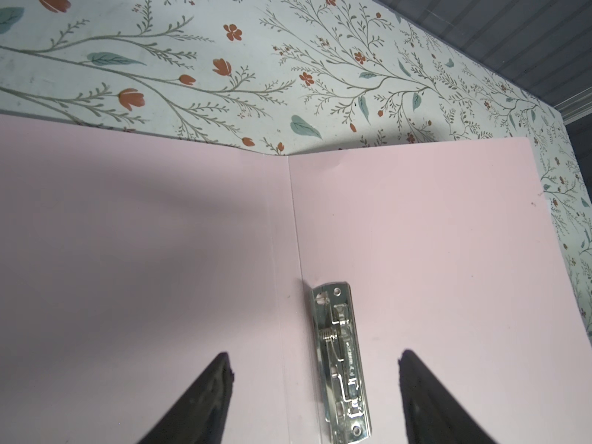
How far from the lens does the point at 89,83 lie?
17.2 cm

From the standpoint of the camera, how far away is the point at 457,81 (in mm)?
369

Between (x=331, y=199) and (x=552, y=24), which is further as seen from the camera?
(x=552, y=24)

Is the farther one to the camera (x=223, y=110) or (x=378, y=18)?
(x=378, y=18)

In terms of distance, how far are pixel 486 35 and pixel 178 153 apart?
0.548 m

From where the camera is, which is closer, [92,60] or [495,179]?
[92,60]

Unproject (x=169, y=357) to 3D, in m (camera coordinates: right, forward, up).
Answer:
(-0.072, 0.148, -0.072)

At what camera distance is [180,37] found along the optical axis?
207mm

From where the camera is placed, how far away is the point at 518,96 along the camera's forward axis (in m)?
0.449

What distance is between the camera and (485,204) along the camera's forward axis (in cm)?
20.6

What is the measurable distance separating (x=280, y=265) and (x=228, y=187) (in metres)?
0.065

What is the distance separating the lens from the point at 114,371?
0.455 ft

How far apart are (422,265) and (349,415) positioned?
115mm

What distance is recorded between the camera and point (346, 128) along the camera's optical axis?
0.828ft

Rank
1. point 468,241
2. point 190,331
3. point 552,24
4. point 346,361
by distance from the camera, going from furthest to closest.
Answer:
point 552,24, point 468,241, point 346,361, point 190,331

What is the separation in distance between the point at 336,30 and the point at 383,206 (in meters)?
0.211

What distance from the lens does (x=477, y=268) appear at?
194mm

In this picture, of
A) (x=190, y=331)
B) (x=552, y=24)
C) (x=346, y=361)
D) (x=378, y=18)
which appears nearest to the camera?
(x=190, y=331)

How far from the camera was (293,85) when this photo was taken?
0.240 metres

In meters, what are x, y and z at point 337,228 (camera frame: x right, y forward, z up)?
(0.035, 0.207, -0.005)

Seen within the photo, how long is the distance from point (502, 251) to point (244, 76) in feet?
0.854

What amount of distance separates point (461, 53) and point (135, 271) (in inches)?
21.09

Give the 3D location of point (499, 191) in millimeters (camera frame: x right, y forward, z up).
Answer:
(181, 209, 26)
